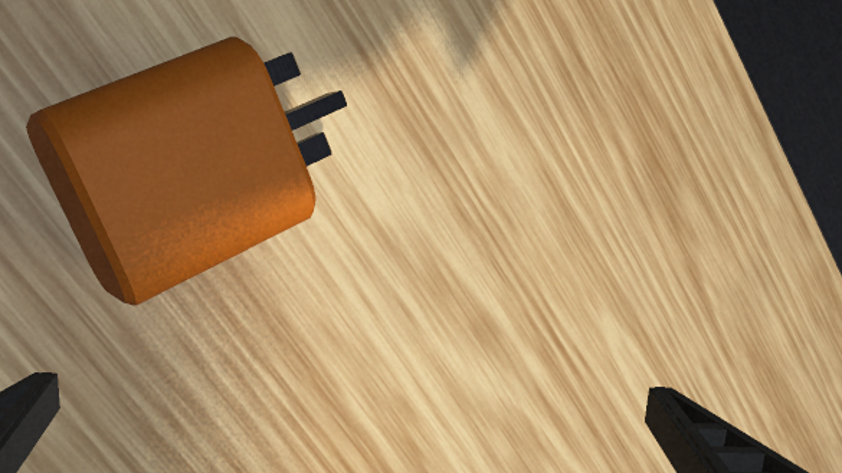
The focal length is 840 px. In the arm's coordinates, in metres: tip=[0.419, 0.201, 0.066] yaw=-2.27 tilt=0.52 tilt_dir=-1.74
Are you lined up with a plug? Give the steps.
Plug: at (180, 164)
Where the gripper would land: (204, 318)
Error right in the picture ≈ -0.017 m
Error up in the picture ≈ 0.039 m
Picture right, in the arm's axes = (cos(yaw), sin(yaw)) = (cos(-2.27), sin(-2.27)) = (-0.644, -0.765)
Picture up, in the arm's axes = (-sin(yaw), cos(yaw)) = (0.765, -0.644)
Move = error right × picture right + error up × picture up = -0.017 × (-0.644, -0.765) + 0.039 × (0.765, -0.644) = (0.041, -0.012) m
Goal = tip + move = (0.419, 0.201) + (0.041, -0.012) = (0.460, 0.189) m
Length of the move = √(0.041² + (-0.012)²) = 0.043 m
Lined up (within 0.02 m)? 0.043 ≥ 0.02, so no
